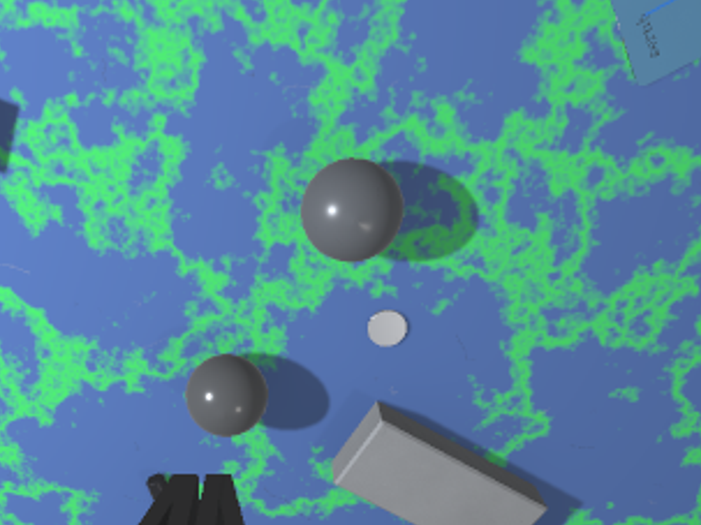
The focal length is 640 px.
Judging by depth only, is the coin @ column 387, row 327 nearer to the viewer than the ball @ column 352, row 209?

No.

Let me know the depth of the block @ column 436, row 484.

Looks like 31.9 cm.

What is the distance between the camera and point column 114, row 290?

It's 30.0 cm away.

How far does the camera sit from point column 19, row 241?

The camera is 28.9 cm from point column 19, row 241.

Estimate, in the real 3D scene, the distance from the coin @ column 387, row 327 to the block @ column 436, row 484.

I get 8.3 cm.

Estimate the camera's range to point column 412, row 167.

29.8 cm.

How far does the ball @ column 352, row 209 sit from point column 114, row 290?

Straight line: 12.7 cm.

